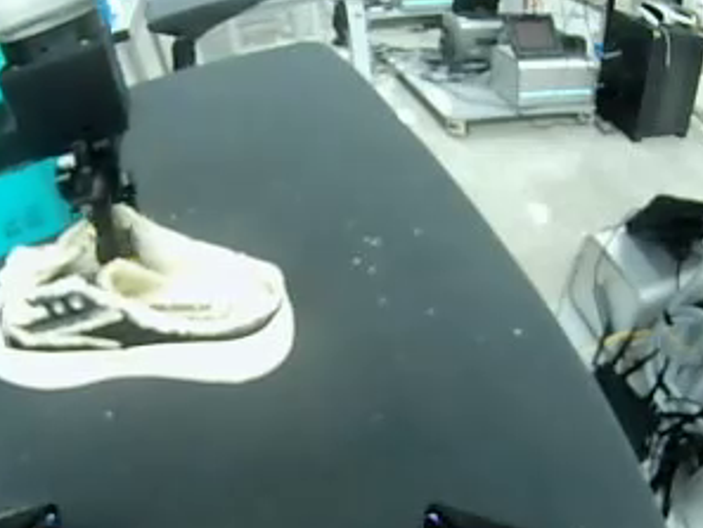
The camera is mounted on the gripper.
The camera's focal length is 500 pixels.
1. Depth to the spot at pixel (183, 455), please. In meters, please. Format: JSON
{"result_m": 0.281}
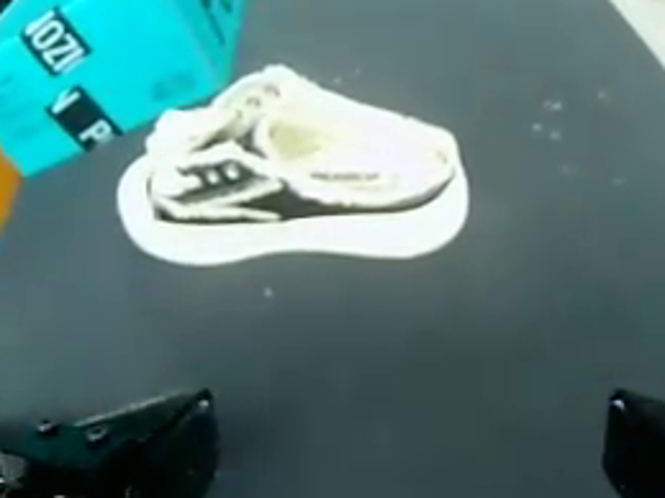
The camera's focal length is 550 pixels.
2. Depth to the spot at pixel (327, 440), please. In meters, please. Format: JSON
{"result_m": 0.284}
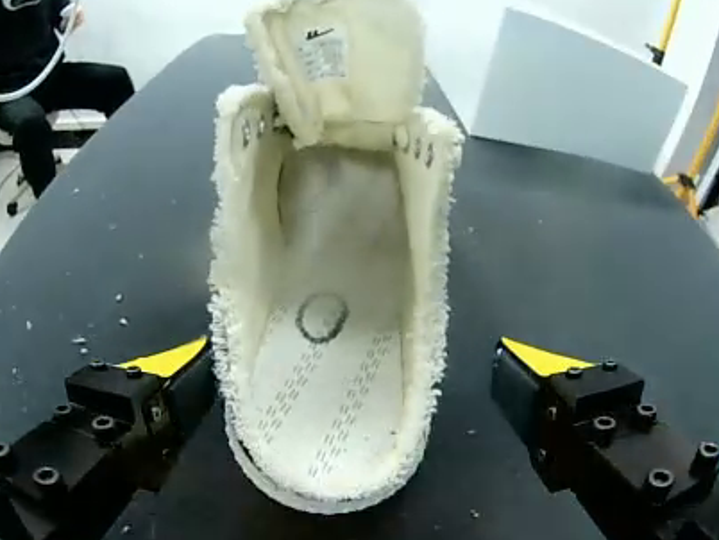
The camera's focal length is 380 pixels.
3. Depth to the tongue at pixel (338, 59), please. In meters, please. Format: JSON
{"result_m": 0.169}
